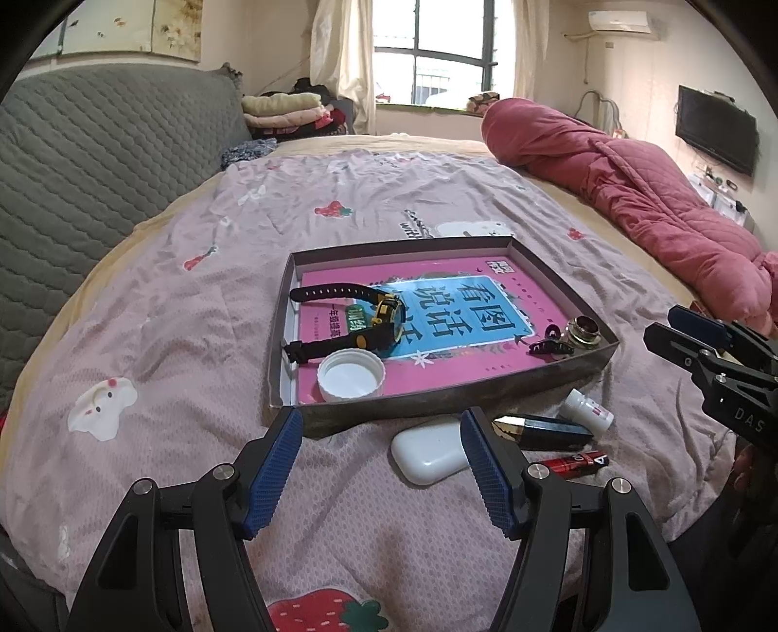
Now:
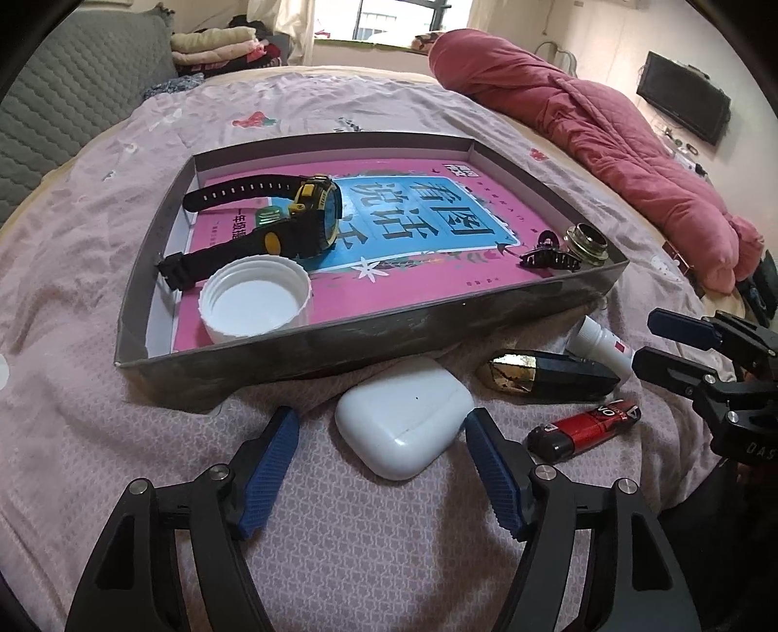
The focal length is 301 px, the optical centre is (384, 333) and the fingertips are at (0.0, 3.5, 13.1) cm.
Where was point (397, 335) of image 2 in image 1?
[434, 403]
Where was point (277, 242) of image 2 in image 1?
[364, 341]
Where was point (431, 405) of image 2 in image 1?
[451, 444]
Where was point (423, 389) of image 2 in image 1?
[446, 434]
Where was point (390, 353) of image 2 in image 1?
[428, 413]
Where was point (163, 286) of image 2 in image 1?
[285, 359]
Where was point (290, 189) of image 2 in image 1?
[370, 296]
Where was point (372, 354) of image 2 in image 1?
[417, 412]
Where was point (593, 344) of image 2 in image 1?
[576, 410]
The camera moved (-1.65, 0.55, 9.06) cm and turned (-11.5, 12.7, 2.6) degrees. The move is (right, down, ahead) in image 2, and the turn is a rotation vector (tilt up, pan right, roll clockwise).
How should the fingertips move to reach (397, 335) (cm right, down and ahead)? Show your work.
In image 1: (434, 403)
Lens distortion: too large to triangulate
Estimated depth ≈ 11.6 cm
Right of the camera = (x - centre x) × depth / focal length = (397 - 384) × 11.6 / 301 = 0.5 cm
Down from the camera = (y - centre y) × depth / focal length = (335 - 333) × 11.6 / 301 = 0.1 cm
From the fingertips = (right, down, depth) - fingertips = (0.5, 0.1, 11.6) - (0.0, 3.5, 13.1) = (0.5, -3.4, -1.5) cm
If I closed now, would that point be between the fingertips? no
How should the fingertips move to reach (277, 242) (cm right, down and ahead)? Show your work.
In image 1: (364, 341)
Lens distortion: too large to triangulate
Estimated depth ≈ 13.5 cm
Right of the camera ≈ -5.2 cm
Down from the camera ≈ -4.4 cm
From the fingertips = (right, down, depth) - fingertips = (-5.2, -4.4, 13.5) - (0.0, 3.5, 13.1) = (-5.2, -7.9, 0.4) cm
If I closed now, would that point be between the fingertips? no
